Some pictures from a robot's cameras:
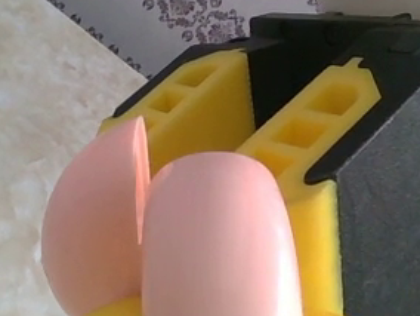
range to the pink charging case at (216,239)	7.0 cm
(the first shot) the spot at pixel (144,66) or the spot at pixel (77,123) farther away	the spot at pixel (144,66)
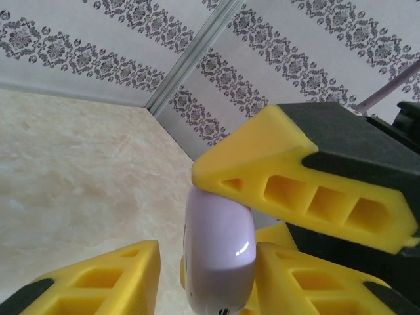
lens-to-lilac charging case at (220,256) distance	7.3 cm
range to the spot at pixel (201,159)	8.7 cm
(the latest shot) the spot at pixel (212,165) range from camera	8.1 cm
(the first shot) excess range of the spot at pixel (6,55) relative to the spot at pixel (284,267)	45.6 cm
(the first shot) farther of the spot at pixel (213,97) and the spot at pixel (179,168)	the spot at pixel (213,97)
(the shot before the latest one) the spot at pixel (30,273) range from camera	39.6 cm
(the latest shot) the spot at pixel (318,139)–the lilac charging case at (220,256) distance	4.2 cm
